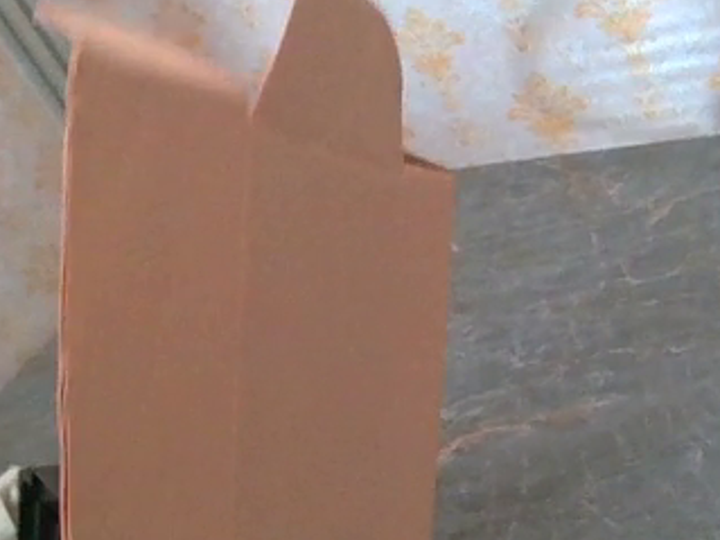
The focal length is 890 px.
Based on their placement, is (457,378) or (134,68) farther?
(457,378)

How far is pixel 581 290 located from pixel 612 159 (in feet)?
0.454

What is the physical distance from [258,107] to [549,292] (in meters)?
0.365

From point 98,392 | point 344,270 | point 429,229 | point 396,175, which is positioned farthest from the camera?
point 429,229

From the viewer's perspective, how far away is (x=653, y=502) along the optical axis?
1.178 ft

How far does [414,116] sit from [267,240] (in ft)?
1.701

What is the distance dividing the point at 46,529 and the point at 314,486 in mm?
82

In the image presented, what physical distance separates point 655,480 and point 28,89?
65.9cm

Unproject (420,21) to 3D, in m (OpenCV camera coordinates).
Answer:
(0.043, -0.169, 0.628)

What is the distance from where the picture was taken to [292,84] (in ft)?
0.603

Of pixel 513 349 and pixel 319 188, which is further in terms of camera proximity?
pixel 513 349

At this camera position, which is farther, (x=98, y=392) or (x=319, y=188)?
(x=319, y=188)

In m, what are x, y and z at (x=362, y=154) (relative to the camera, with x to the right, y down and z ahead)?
(0.001, -0.027, 0.218)

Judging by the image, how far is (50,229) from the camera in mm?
823

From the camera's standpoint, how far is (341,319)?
0.700ft

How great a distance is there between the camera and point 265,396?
180mm

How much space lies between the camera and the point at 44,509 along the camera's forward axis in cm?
23.9

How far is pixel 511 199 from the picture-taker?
2.024 feet

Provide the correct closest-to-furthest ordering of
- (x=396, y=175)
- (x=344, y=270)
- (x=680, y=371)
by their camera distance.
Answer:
(x=344, y=270)
(x=396, y=175)
(x=680, y=371)

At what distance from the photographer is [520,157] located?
657 millimetres

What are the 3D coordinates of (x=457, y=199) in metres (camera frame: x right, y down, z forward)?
(0.071, -0.050, 0.650)

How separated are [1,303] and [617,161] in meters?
0.526

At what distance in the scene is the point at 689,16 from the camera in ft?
1.751
